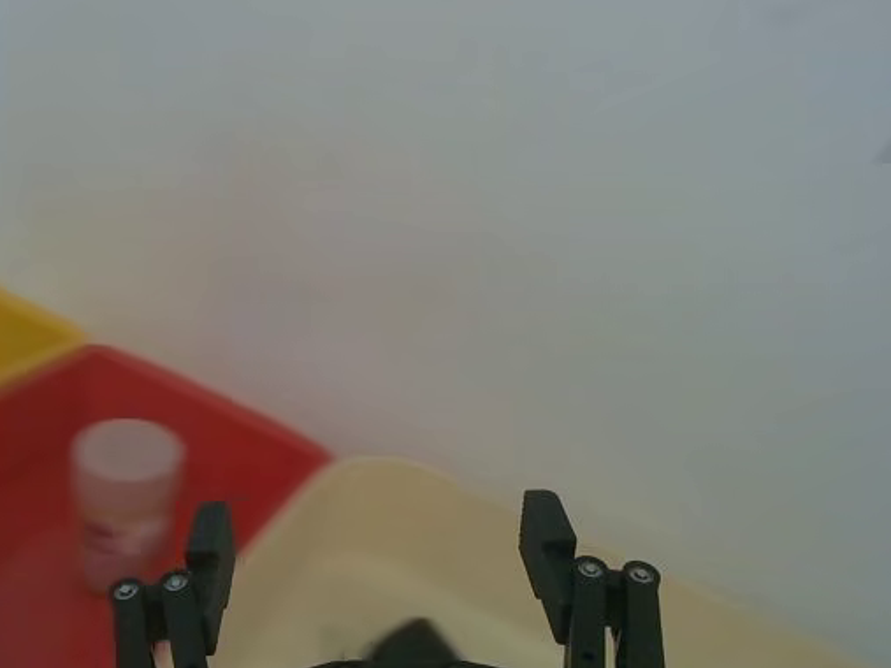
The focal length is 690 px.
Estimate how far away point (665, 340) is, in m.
0.362
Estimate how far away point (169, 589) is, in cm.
14.5
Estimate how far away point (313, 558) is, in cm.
39.9
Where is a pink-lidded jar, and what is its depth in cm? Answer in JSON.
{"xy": [127, 461], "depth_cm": 32.7}
